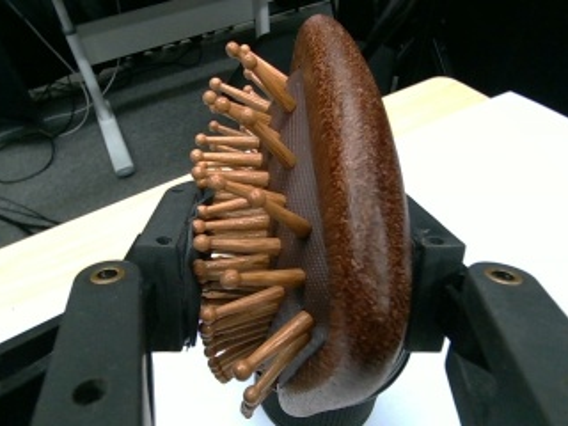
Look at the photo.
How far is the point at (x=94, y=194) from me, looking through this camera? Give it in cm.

About 126 cm from the camera.

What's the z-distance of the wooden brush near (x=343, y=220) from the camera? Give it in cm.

Approximately 7 cm.

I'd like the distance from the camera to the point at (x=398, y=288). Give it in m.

Around 0.07 m.

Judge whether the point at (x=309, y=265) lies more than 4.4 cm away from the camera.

Yes.

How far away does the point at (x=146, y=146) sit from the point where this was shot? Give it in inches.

I'd estimate 56 in.

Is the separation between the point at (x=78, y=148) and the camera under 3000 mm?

Yes.

